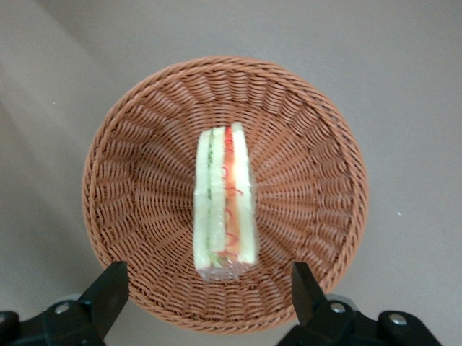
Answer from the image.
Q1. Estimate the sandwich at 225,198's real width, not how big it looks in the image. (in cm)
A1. Just about 5.4 cm.

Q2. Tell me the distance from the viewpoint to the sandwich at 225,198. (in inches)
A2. About 9.5 in from the camera.

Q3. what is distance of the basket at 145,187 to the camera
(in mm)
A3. Estimated at 327 mm.

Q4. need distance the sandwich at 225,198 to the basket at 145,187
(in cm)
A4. About 12.8 cm.

